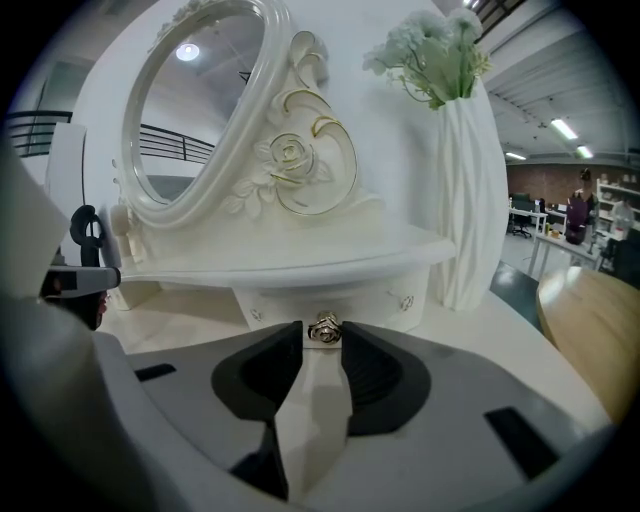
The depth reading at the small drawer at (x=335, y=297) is 117 millimeters.
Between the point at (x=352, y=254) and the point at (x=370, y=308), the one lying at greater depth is the point at (x=370, y=308).
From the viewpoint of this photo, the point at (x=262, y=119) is 161 millimeters away.
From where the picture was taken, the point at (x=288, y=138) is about 165 millimeters away.
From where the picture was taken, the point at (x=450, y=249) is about 87 millimeters away.
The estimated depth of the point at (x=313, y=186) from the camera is 189 millimeters.
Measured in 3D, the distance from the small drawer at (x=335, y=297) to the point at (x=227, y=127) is 264 millimeters.
